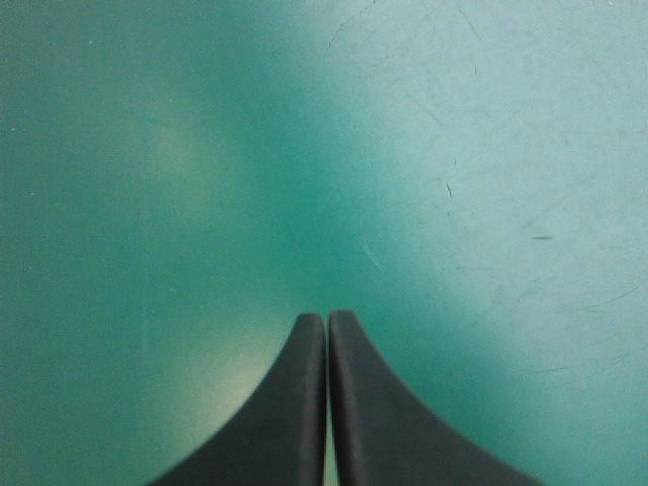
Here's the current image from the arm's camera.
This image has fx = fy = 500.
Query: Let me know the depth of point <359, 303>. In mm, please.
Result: 271mm
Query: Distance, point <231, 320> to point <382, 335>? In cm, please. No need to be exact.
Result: 9cm
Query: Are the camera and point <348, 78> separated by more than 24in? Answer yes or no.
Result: No
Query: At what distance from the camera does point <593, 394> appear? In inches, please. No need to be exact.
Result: 9in
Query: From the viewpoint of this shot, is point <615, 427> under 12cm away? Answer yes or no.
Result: No
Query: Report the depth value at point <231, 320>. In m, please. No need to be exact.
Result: 0.29m
